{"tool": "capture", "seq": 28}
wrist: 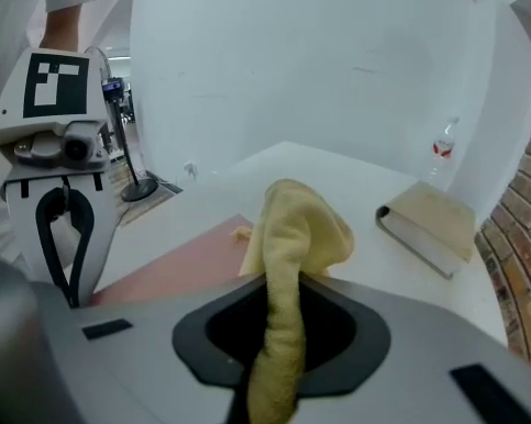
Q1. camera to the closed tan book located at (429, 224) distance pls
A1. It's 18.8 cm away.

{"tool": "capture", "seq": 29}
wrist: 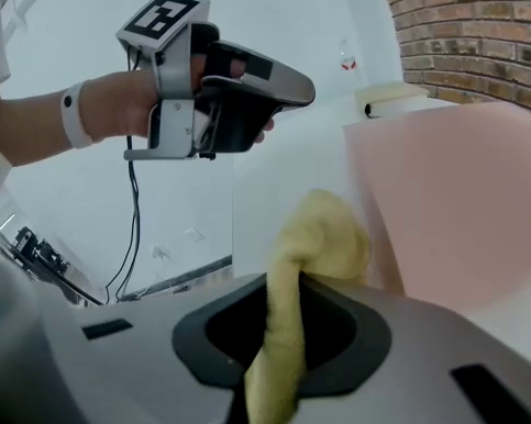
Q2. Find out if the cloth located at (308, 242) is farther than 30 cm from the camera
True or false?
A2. false

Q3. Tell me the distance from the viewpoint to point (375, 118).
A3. About 30.4 cm.

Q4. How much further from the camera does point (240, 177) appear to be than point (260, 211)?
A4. Looks like 11.7 cm.

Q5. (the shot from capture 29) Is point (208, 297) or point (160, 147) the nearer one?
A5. Should be point (208, 297).

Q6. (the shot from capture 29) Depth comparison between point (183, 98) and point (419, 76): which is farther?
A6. Looks like point (419, 76).

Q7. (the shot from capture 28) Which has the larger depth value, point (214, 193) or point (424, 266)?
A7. Farther: point (214, 193)

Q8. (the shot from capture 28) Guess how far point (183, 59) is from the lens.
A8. 75.4 cm or so.

